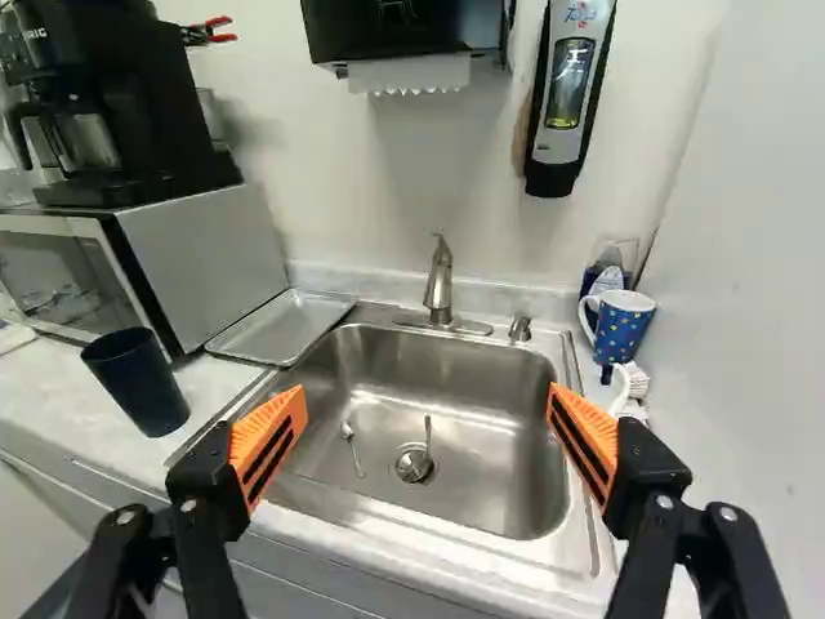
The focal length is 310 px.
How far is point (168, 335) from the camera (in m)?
0.580
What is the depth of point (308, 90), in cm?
66.3
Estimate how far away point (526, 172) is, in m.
0.573
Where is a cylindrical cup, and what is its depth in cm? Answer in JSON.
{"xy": [126, 361], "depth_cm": 41.4}
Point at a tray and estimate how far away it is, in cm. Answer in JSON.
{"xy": [273, 335], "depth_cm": 72.4}
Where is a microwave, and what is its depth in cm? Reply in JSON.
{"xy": [182, 267], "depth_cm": 59.4}
